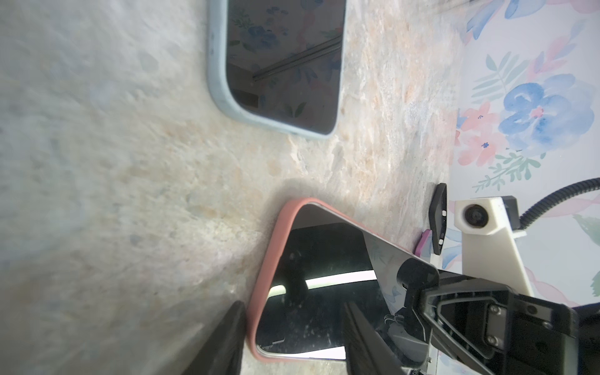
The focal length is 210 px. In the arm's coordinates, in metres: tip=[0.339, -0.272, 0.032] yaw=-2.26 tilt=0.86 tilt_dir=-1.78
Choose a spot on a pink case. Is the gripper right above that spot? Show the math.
Pink case: at (269, 259)
Spot straight below the gripper: (282, 306)
Gap right in the image: about -0.002 m
Gap up in the image: about 0.021 m
Image right, in the arm's axes = (cos(yaw), sin(yaw)) = (cos(-2.26), sin(-2.26)) = (-0.636, -0.772)
Image up, in the arm's axes = (-sin(yaw), cos(yaw)) = (0.772, -0.636)
Move = gap right * image right + gap up * image up = -0.002 * (-0.636, -0.772) + 0.021 * (0.772, -0.636) = (0.017, -0.012) m
Goal = tip + move = (0.339, -0.272) + (0.017, -0.012) = (0.356, -0.284) m
Distance to move = sqrt(0.017^2 + (-0.012)^2) = 0.021 m
Lined up (within 0.02 m)? 0.021 >= 0.02, so no
